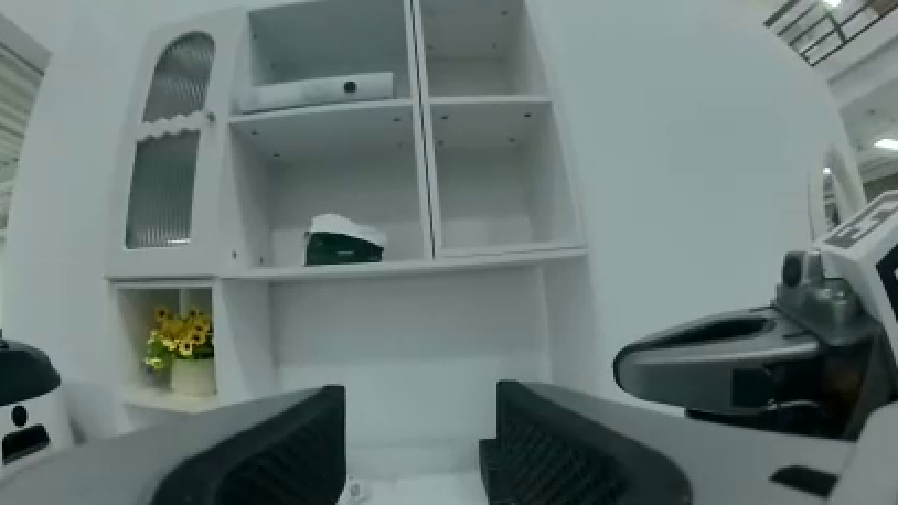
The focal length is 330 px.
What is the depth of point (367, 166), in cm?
85.9
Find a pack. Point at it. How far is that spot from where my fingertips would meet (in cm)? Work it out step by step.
Where the fingertips would meet: pixel (442, 378), depth ≈ 11.0 cm
Pack: pixel (340, 243), depth ≈ 61.6 cm
Ahead = object depth - fingertip depth = 61.6 - 11.0 = 50.6 cm
Right of the fingertips ≈ -15.7 cm
Down from the fingertips ≈ -2.0 cm
Straight-line distance = √(ahead² + right² + down²) = √(50.6² + (-15.7)² + (-2.0)²) = 53.0 cm
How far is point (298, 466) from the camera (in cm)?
7.2
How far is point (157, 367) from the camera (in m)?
0.57
